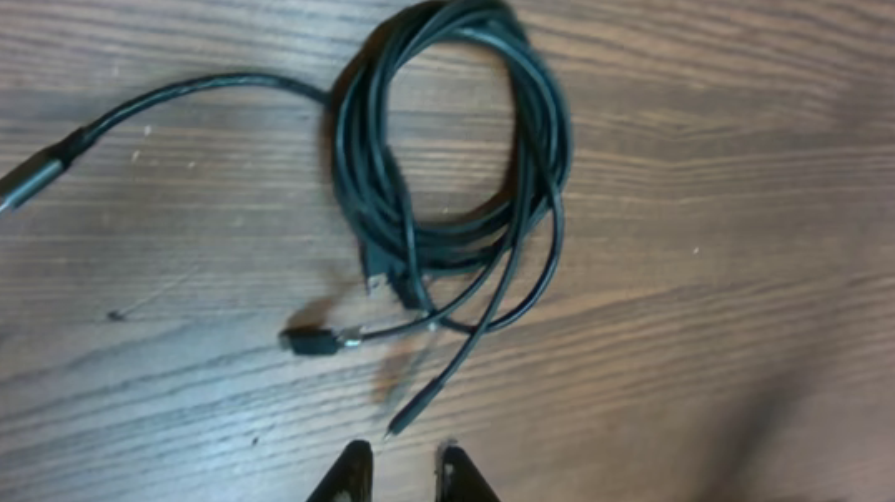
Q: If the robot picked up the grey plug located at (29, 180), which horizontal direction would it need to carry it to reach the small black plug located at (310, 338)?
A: right
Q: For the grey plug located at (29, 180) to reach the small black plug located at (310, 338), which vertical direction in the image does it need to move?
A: down
